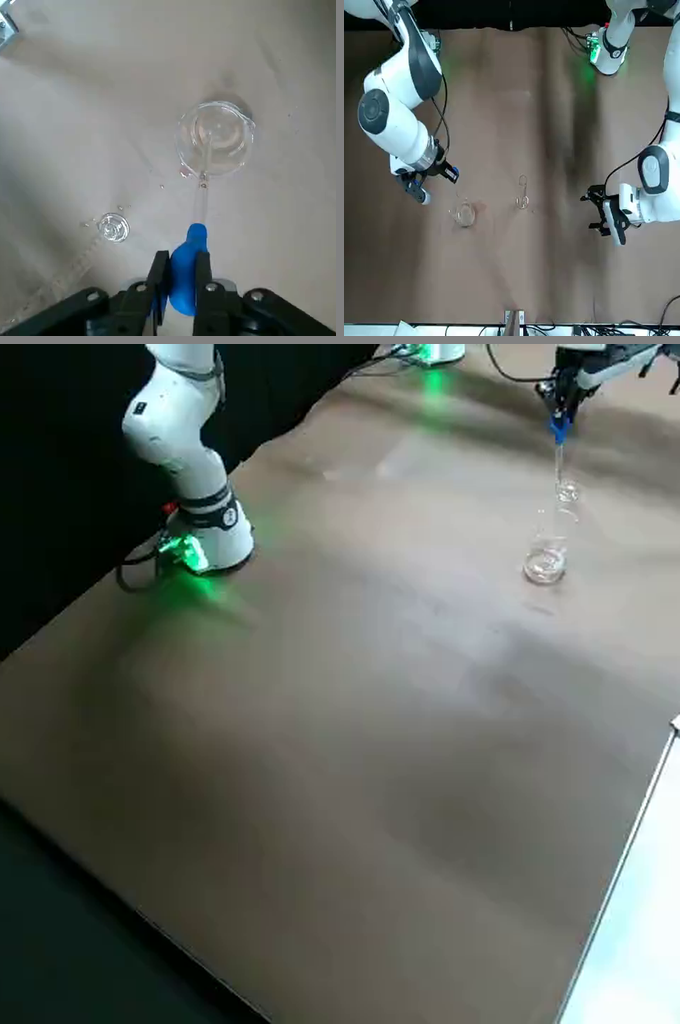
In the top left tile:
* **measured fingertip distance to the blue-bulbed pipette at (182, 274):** 17 mm
